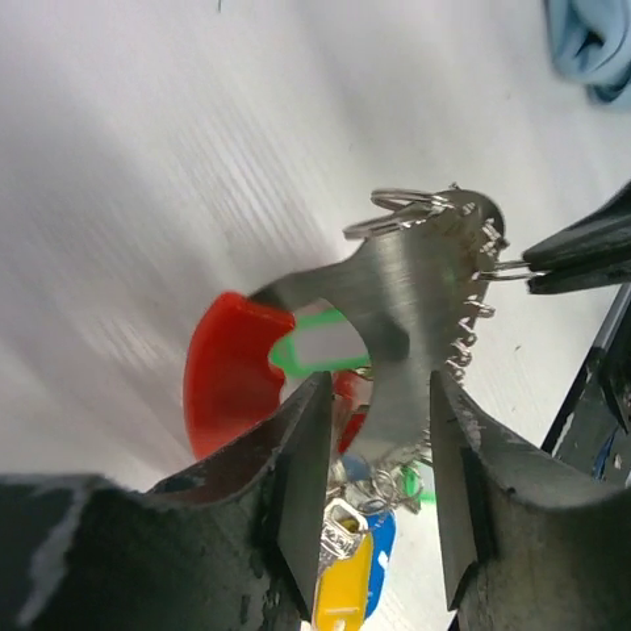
Prompt: Gripper stays still; the pale-blue cloth near column 629, row 49 moves. Left or right in the image to align?
Response: left

Prompt: Toward which side of the frame must the yellow-tagged key near column 342, row 585 be moved to get to the pale-blue cloth near column 629, row 49? Say left or right.
Response: right

Prompt: When the pale-blue cloth near column 629, row 49 is the comparison point, does the yellow-tagged key near column 342, row 585 sit closer to the camera or farther from it?
Response: closer

